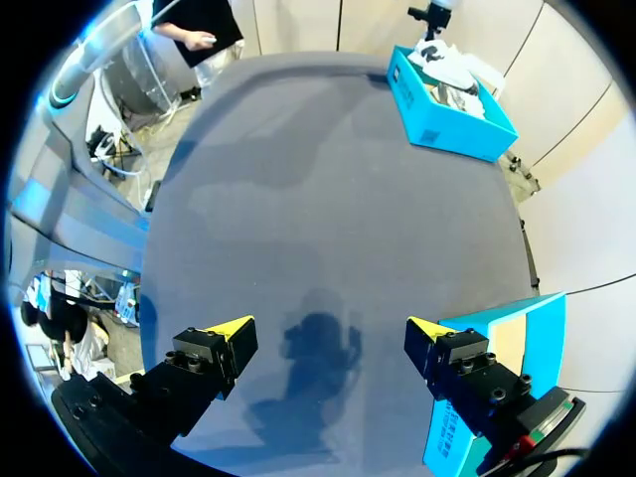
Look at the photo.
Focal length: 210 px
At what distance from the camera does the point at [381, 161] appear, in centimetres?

Approximately 43.0 cm.

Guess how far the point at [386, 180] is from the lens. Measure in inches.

Approximately 16.4 in.

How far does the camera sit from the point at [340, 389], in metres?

Approximately 0.302 m.

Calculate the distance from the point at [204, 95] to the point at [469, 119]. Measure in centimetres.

Approximately 82.5 cm.

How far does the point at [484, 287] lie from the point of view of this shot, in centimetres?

Approximately 36.1 cm.

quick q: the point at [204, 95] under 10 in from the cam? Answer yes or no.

No.

